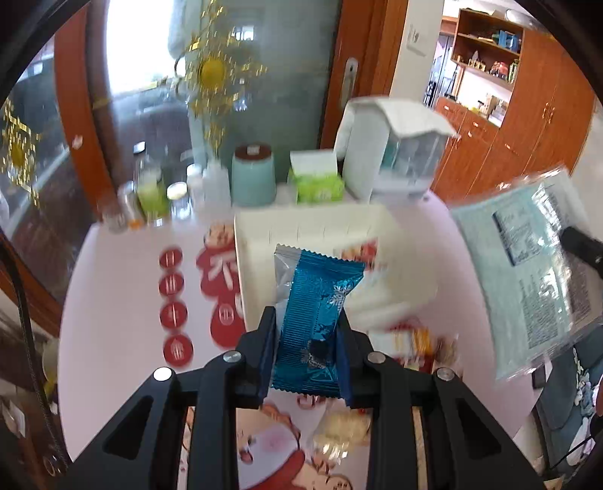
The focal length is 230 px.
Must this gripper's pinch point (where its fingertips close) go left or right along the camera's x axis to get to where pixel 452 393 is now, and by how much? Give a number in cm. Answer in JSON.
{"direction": "right", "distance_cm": 5.0}

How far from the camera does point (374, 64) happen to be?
0.44 meters

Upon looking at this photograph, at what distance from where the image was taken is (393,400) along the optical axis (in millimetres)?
56

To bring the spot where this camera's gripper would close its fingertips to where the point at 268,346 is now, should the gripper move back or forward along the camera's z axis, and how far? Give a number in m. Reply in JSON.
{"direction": "back", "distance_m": 0.038}

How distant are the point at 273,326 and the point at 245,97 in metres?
0.55

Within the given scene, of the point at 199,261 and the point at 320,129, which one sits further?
the point at 320,129

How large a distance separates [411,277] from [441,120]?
1.458 ft

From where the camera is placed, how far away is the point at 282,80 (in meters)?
0.45

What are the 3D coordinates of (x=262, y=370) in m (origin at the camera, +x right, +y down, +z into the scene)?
(-0.014, 0.042, 0.076)

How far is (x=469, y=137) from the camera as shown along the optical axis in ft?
4.54

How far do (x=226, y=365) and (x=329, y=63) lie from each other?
65.1 centimetres

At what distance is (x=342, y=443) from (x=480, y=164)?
2.11 meters

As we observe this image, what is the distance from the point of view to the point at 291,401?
0.29 m

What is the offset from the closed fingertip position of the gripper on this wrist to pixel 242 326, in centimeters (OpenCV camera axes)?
(-9.4, 8.3, 23.3)

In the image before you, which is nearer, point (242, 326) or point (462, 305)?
point (242, 326)

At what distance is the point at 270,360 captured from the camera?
9.1 cm

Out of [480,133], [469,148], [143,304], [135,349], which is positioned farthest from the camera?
[469,148]

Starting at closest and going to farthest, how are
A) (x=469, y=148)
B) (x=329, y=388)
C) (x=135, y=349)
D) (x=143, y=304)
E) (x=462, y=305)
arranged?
1. (x=329, y=388)
2. (x=135, y=349)
3. (x=143, y=304)
4. (x=462, y=305)
5. (x=469, y=148)

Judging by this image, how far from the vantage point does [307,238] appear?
501mm

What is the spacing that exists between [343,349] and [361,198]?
557mm

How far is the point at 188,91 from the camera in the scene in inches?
14.95

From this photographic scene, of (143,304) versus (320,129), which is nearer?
(143,304)

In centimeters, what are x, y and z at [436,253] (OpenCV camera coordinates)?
(35.6, -0.6, 52.8)

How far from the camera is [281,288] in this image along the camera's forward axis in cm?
11.8

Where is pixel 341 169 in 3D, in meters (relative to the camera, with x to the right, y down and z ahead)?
(0.126, -0.256, 0.654)

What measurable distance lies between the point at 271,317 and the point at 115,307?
0.43m

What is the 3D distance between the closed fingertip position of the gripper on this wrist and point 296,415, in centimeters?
24.7
